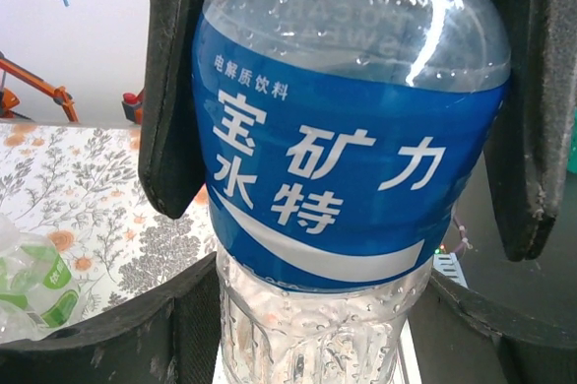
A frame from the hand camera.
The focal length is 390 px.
- camera range to the crumpled green-labelled bottle at [30, 287] (mm): 360
- L/R of the crumpled green-labelled bottle at [30, 287] w.r.t. gripper: left
